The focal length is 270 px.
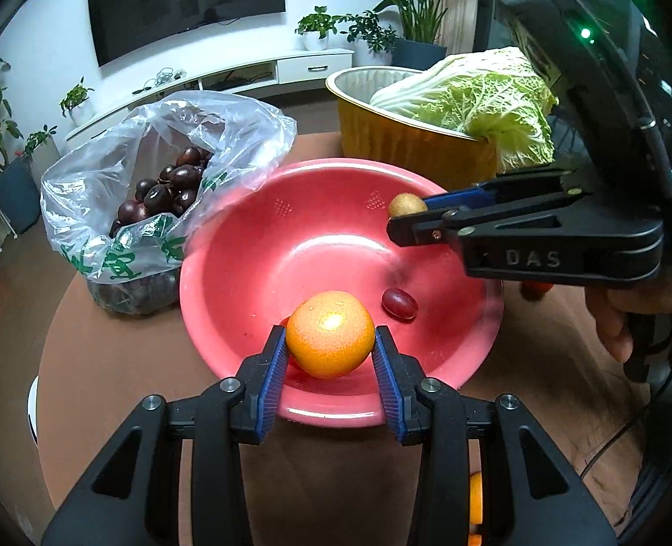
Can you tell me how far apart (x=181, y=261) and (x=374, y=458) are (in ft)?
0.55

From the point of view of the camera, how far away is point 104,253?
0.403ft

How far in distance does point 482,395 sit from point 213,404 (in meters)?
0.17

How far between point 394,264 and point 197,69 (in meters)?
2.03

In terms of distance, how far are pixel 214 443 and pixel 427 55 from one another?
2.26 meters

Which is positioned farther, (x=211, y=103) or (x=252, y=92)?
(x=252, y=92)

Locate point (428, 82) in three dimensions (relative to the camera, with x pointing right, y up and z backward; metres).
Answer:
(0.085, 0.171, -0.188)

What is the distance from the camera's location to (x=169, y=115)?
21.1cm

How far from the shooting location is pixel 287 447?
0.14 metres

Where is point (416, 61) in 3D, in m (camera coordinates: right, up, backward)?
(0.604, 1.548, -1.456)

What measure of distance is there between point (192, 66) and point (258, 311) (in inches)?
79.81

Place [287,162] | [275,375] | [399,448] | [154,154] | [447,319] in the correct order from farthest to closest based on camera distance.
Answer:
[287,162] → [154,154] → [447,319] → [399,448] → [275,375]

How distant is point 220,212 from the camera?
17.1cm

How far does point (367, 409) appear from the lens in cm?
10.1

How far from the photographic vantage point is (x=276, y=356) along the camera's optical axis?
0.10 m

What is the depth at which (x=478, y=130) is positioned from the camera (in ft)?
0.57

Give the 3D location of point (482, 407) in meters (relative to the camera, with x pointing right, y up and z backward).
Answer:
(0.048, -0.044, -0.070)

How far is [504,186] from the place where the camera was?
13.1 cm

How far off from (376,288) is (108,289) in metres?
0.21

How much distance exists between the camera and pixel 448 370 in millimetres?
112

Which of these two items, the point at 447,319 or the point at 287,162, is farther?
the point at 287,162

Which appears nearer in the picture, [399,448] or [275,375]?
[275,375]

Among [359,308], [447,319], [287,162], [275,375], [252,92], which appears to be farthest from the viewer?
[252,92]
